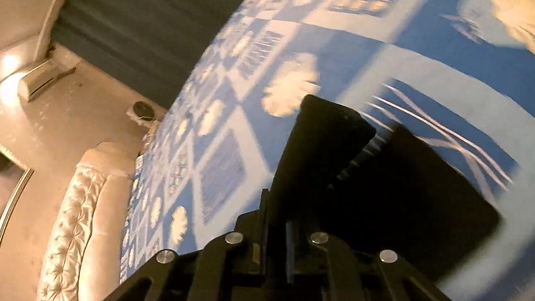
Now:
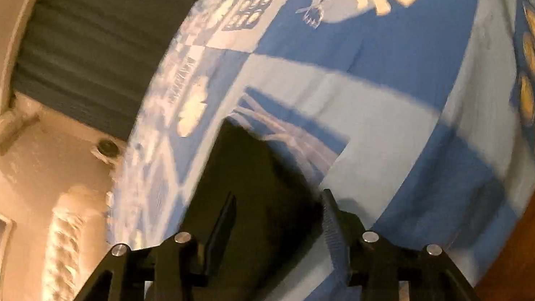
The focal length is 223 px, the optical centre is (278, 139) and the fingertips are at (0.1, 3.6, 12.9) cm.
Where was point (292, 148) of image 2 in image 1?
[469, 160]
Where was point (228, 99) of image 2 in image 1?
[360, 87]
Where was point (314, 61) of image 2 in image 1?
[483, 79]
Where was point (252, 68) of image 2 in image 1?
[395, 61]
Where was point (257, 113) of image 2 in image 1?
[413, 113]
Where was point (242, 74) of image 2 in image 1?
[379, 63]
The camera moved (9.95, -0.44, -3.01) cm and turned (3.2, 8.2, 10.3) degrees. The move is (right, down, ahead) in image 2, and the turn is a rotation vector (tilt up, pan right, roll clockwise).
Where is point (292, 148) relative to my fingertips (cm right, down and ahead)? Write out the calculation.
Match in image 1: (469, 160)
Lens distortion: too large to triangulate
Depth by eye ≈ 15.7 cm
Right of the camera = (x - centre x) * depth / focal length = (292 - 278) * 15.7 / 223 = 1.0 cm
Down from the camera = (y - centre y) * depth / focal length = (148 - 139) * 15.7 / 223 = 0.6 cm
Offset = (right, down, depth) - fingertips = (1.0, 0.6, 15.7) - (0.1, 3.6, 12.9) = (0.9, -3.0, 2.8) cm
If I closed now, would that point be between the fingertips? no
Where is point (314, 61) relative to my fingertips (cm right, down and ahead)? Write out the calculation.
Match in image 1: (483, 79)
Lens distortion: too large to triangulate
Depth by eye ≈ 16.6 cm
Right of the camera ≈ 2.9 cm
Down from the camera ≈ -6.2 cm
Offset = (right, down, depth) - fingertips = (2.9, -6.2, 16.6) - (0.1, 3.6, 12.9) = (2.8, -9.8, 3.7) cm
If I closed now, would that point be between the fingertips? no
